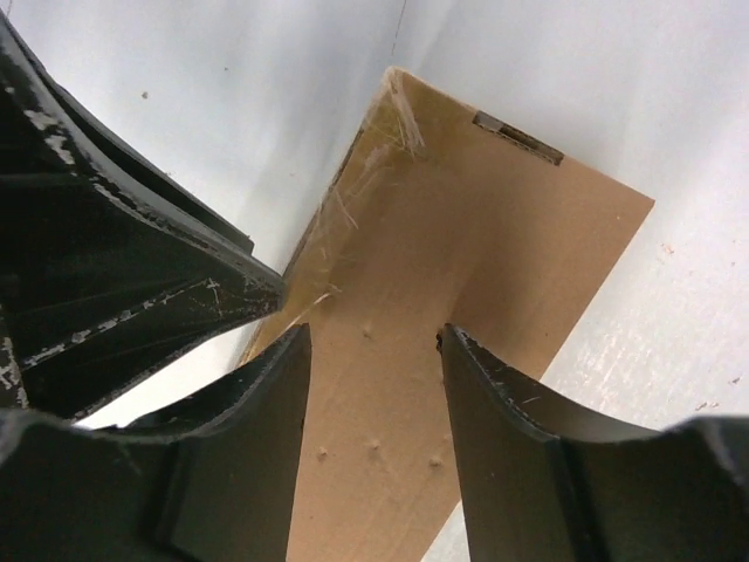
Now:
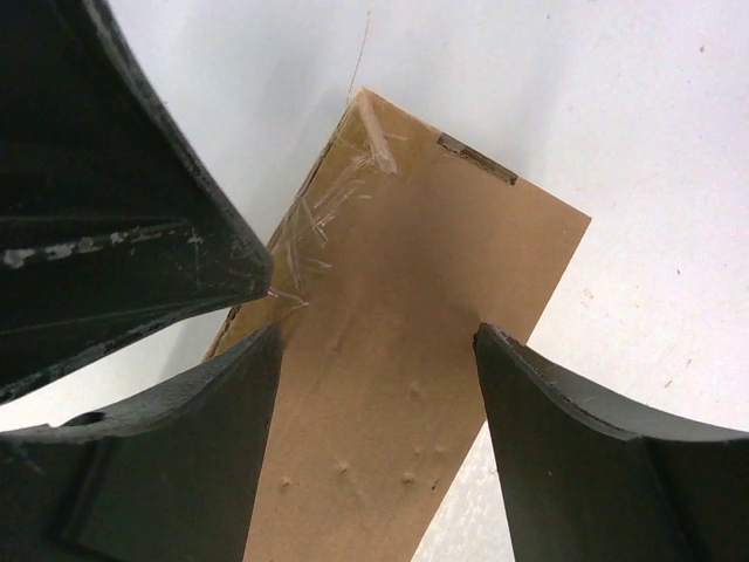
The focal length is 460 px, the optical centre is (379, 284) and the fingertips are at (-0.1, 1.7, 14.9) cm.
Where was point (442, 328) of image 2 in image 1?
[474, 319]
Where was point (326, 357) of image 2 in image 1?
[358, 342]
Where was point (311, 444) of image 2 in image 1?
[345, 421]
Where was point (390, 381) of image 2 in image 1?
[419, 368]
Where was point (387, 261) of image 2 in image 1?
[417, 250]
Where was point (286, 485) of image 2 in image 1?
[323, 454]
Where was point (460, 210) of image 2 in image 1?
[494, 192]
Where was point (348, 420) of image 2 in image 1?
[379, 403]
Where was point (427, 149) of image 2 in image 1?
[461, 130]
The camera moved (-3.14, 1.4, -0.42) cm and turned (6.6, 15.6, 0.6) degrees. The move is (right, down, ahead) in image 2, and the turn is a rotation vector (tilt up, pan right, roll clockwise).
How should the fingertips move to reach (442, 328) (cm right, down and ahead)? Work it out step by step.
Same point in image 1: (474, 319)
Lens distortion: small
Without the rotation = (474, 319) rotated by (-6.6, -15.6, -0.6) degrees = (348, 372)
Disparity in x = 348 - 442 = -94 px
Pixels from centre = 348 - 379 = -31 px
Depth = (focal length · move right - pixels from centre · move ahead) / disparity = (460 · (-3.14) - (-31) · (-0.42)) / (-94) = (-1444.4 - 13.02) / (-94) = -1457.42 / (-94) = 15.5 cm
Right of the camera = (x - centre x) · depth / focal length = (442 - 379) · 15.5 / 460 = 2.1 cm
Down from the camera = (y - centre y) · depth / focal length = (328 - 284) · 15.5 / 460 = 1.5 cm
Offset = (right, down, depth) - fingertips = (2.1, 1.5, 15.5) - (-0.1, 1.7, 14.9) = (2.2, -0.2, 0.6) cm
Between the fingers? maybe
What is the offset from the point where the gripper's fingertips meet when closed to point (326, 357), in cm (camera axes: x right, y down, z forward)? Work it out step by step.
Same point in image 1: (358, 342)
Lens distortion: small
Without the rotation = (358, 342) rotated by (-6.6, -15.6, -0.6) degrees = (226, 403)
Disparity in x = 226 - 326 = -100 px
Pixels from centre = 226 - 379 = -153 px
Depth = (focal length · move right - pixels from centre · move ahead) / disparity = (460 · (-3.14) - (-153) · (-0.42)) / (-100) = (-1444.4 - 64.26) / (-100) = -1508.66 / (-100) = 15.1 cm
Right of the camera = (x - centre x) · depth / focal length = (326 - 379) · 15.1 / 460 = -1.7 cm
Down from the camera = (y - centre y) · depth / focal length = (357 - 284) · 15.1 / 460 = 2.4 cm
Offset = (right, down, depth) - fingertips = (-1.7, 2.4, 15.1) - (-0.1, 1.7, 14.9) = (-1.6, 0.7, 0.2) cm
Between the fingers? yes
